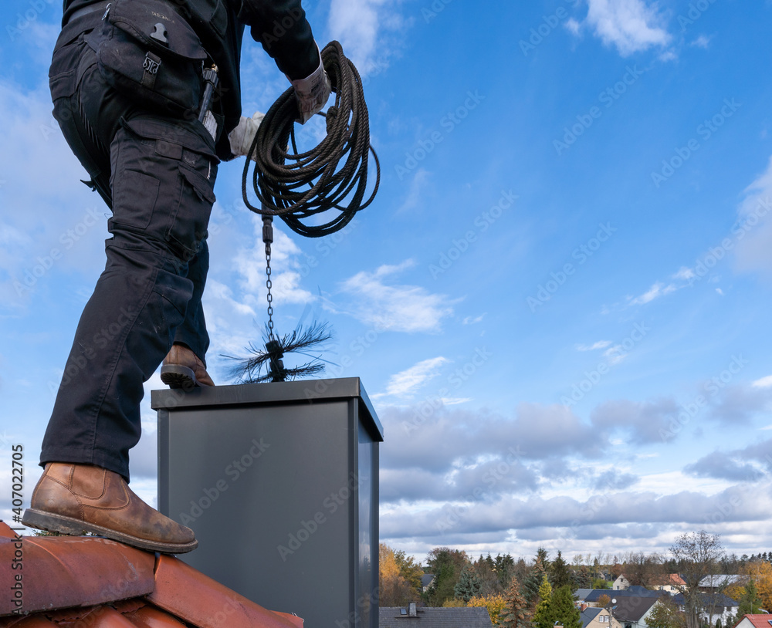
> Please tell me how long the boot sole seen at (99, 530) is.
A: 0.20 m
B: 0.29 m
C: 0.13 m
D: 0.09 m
B: 0.29 m
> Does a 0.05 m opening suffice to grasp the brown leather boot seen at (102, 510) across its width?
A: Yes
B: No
B: No
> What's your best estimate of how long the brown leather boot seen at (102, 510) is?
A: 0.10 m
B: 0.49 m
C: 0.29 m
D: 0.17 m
C: 0.29 m
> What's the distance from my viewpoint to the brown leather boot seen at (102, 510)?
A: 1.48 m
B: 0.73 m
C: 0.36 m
A: 1.48 m
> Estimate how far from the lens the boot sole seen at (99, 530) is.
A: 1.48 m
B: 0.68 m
A: 1.48 m
